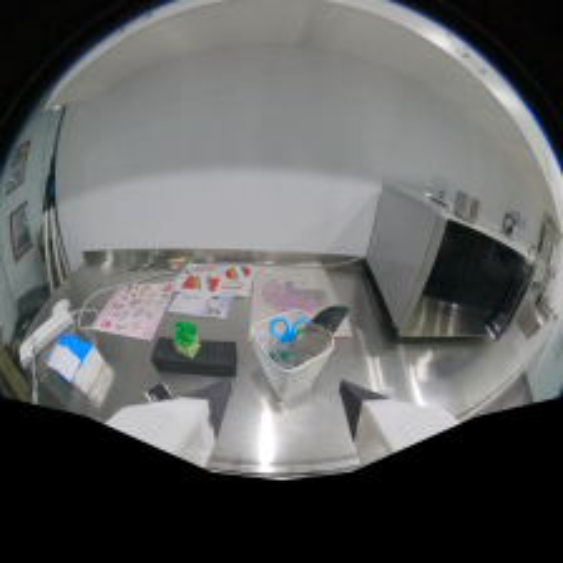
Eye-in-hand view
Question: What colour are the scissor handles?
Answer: Blue

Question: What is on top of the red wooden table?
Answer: The table is not red wood but shiny silver metal, and it holds papers, a basket and other items.

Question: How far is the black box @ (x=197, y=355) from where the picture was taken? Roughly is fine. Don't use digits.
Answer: Thirty-four centimetres.

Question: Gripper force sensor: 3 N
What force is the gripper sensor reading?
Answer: The gripper force sensor reads 3 N.

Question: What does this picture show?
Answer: A fisheye view of a metal table holding a white basket, sheets of paper, a dark block with a green item on it, and a silver box-shaped appliance, with gripper fingers at the bottom.

